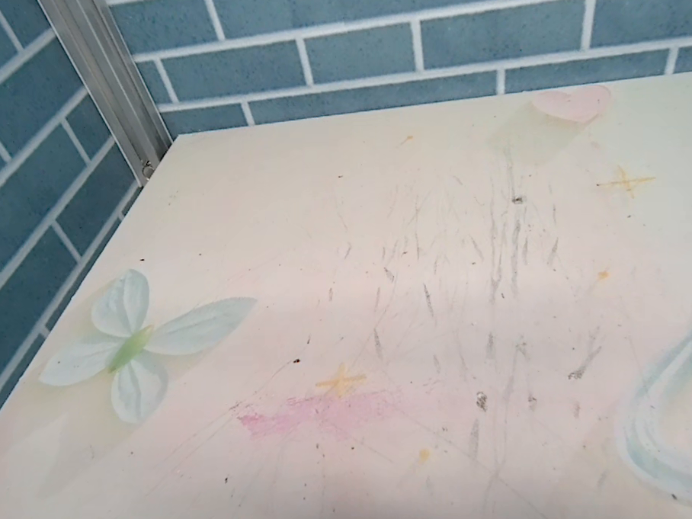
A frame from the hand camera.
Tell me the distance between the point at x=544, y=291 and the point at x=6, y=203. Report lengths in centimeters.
36.7 cm
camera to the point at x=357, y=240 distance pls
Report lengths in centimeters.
31.2 cm
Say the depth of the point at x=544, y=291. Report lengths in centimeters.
24.9 cm
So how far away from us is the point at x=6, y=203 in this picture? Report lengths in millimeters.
386 mm
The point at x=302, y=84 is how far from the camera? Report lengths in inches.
17.9 in
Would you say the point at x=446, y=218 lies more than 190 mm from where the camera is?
yes
